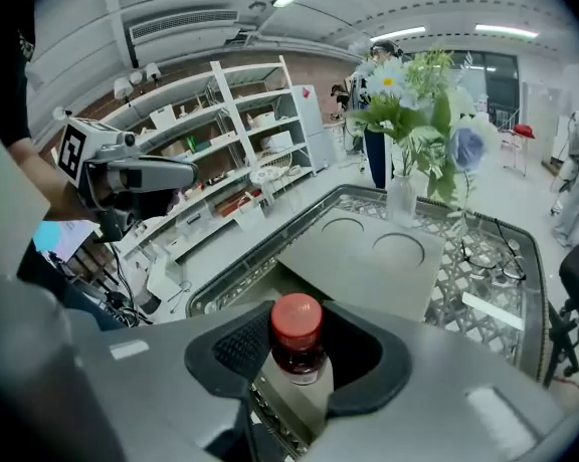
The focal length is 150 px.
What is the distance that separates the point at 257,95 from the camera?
150.0cm

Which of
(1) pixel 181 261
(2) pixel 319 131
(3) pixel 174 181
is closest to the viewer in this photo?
(3) pixel 174 181

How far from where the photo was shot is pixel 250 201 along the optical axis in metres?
2.093

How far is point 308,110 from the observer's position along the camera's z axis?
200.6 cm

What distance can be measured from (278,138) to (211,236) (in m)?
1.732

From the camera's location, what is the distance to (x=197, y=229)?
5.634 feet

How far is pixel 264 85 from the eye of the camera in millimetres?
1948

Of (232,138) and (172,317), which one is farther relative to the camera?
(232,138)

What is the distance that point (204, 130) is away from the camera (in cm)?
177.5

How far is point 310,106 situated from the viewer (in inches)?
78.57

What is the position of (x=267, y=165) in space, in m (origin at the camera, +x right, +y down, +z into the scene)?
(-0.332, -0.984, 2.141)

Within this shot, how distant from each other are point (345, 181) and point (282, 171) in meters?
1.005

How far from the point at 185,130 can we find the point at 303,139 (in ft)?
5.753

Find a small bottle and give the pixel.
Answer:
(298, 342)

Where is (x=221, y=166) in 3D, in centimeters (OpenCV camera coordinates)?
(-105.4, -98.5, 211.7)

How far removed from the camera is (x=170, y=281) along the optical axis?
1.409m

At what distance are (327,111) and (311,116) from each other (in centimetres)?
136.3

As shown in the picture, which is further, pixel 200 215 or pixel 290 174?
pixel 290 174
